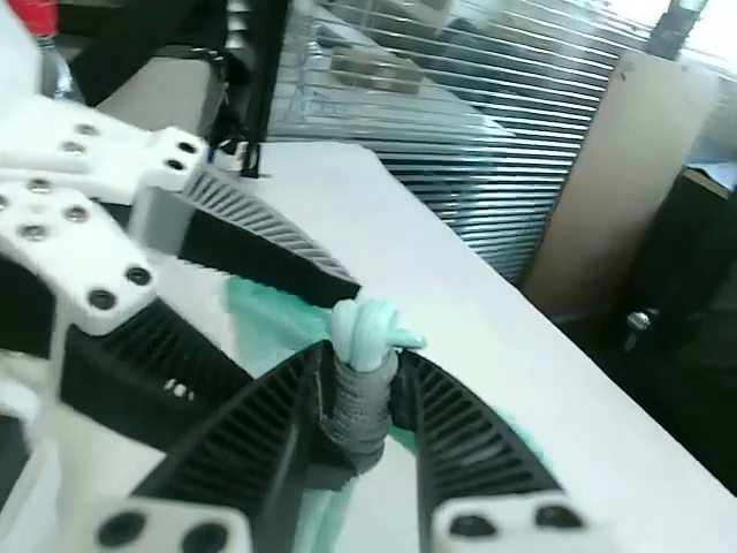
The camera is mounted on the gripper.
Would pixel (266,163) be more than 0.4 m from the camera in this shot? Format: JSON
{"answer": true}

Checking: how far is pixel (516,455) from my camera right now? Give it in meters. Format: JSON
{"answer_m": 0.093}

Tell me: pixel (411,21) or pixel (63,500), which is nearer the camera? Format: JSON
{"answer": "pixel (63,500)"}

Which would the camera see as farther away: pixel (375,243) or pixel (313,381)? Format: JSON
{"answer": "pixel (375,243)"}

